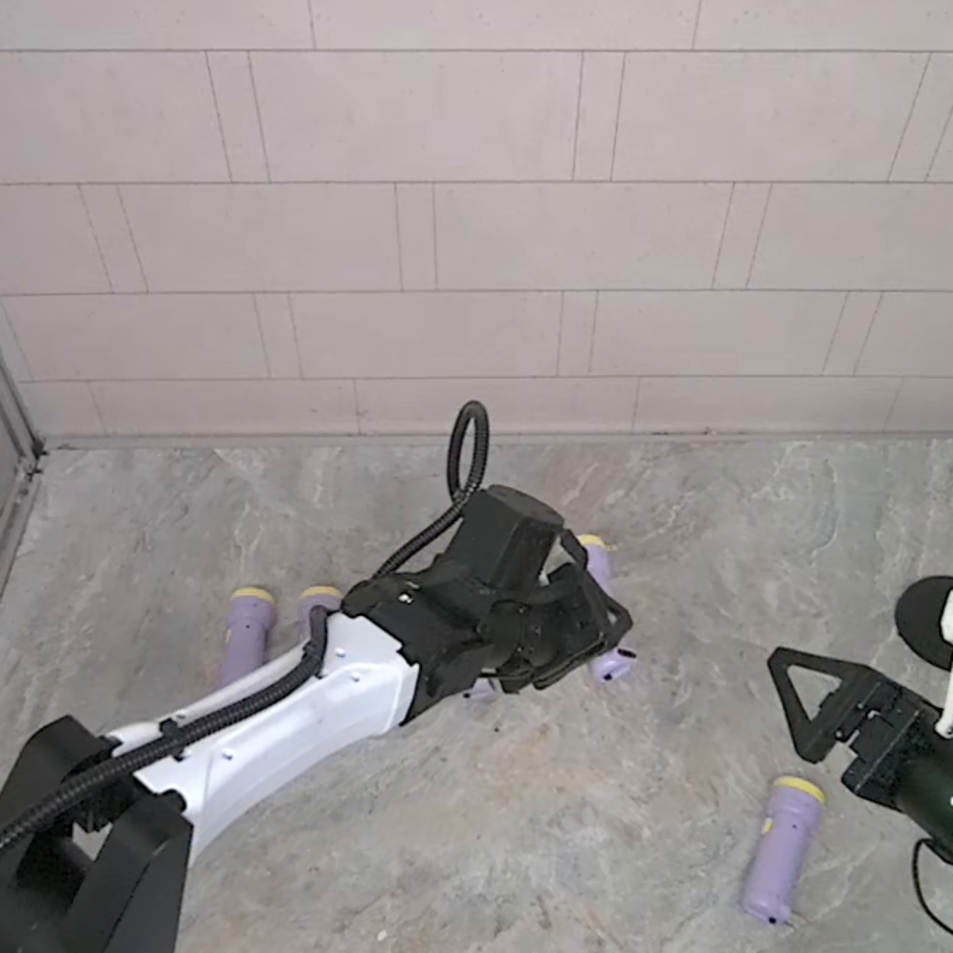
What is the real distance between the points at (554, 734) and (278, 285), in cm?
54.0
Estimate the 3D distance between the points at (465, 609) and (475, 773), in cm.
33.2
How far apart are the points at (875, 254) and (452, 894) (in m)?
0.75
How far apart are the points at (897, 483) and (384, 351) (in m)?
0.59
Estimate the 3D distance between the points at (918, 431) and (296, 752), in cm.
95.2
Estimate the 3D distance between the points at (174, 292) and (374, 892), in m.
0.64
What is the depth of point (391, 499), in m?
1.16
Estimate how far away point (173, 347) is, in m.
1.15
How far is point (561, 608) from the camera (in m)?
0.76
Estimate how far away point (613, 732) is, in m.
0.97
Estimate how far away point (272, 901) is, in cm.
86.6
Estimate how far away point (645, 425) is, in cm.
123.3
